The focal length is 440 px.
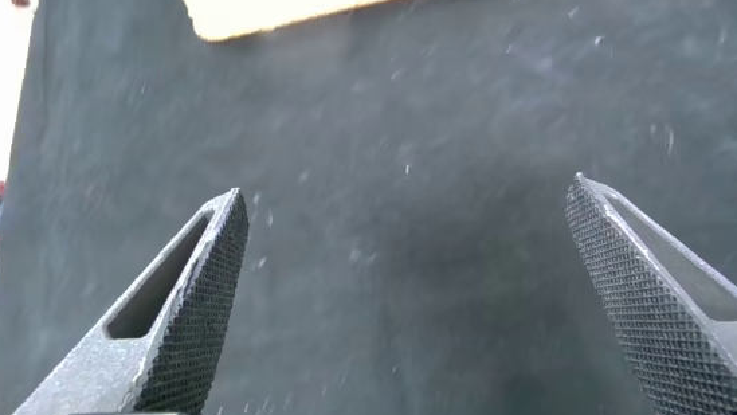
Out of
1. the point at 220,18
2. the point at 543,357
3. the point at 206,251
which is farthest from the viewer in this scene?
the point at 220,18

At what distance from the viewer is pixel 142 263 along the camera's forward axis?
30.4 cm

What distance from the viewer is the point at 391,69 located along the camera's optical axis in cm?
37.6

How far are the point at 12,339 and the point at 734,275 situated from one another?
47.3 centimetres

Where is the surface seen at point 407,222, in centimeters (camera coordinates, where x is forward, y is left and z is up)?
(30.4, -2.7, -1.0)

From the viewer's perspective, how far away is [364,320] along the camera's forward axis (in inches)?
10.81

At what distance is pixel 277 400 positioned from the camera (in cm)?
25.6

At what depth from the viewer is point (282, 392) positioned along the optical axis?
0.258 m

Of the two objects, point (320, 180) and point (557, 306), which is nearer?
point (557, 306)

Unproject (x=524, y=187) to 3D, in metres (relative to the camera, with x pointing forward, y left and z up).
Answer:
(0.310, -0.112, 0.014)

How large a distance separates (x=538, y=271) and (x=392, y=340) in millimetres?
105

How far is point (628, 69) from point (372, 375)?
0.318 m

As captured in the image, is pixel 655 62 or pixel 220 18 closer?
pixel 655 62

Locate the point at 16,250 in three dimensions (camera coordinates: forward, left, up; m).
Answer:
(0.324, 0.265, -0.032)

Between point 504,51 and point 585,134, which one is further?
point 504,51

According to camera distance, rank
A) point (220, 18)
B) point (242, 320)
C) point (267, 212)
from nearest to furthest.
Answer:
1. point (242, 320)
2. point (267, 212)
3. point (220, 18)

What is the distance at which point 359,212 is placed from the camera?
1.019 ft

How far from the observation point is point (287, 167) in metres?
0.335

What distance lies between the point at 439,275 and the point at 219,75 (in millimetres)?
269

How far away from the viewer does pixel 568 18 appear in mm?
387

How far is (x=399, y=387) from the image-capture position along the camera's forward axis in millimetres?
254

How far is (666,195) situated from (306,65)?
0.304 metres

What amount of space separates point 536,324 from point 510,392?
44 mm
